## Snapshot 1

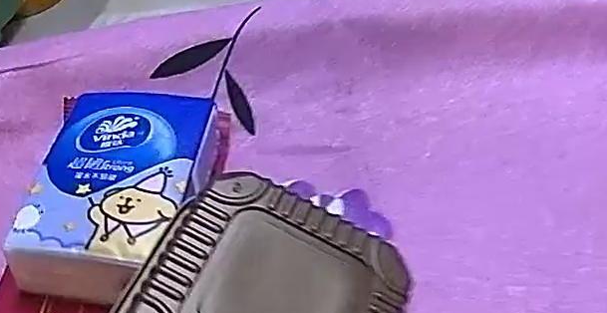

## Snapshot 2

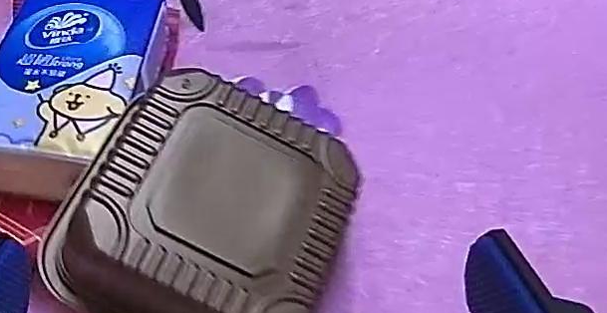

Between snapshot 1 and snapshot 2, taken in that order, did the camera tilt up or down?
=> down
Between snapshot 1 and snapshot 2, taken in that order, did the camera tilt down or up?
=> down
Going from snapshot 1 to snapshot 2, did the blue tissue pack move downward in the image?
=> no
